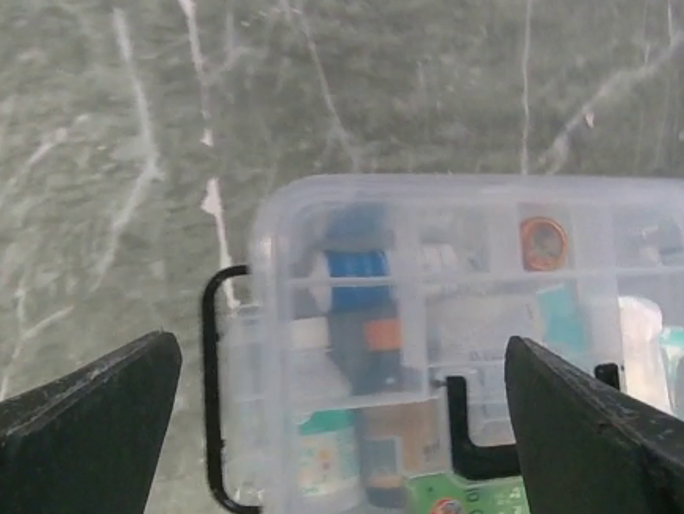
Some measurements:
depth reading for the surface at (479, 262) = 25.7 centimeters
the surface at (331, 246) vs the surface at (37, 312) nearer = the surface at (331, 246)
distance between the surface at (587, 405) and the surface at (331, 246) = 14.9 centimeters
